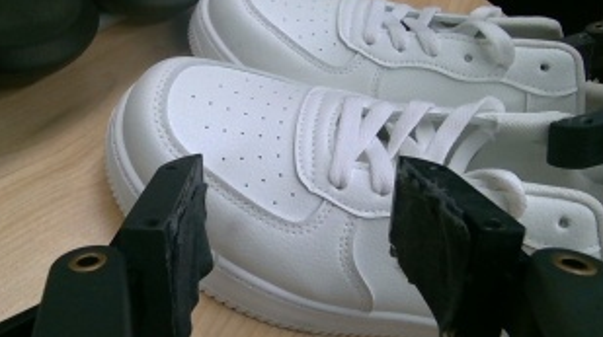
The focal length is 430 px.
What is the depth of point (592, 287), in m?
0.063
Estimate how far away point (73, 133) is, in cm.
20.7
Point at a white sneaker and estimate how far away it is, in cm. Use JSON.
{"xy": [299, 158], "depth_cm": 16.3}
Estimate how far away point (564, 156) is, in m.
0.170
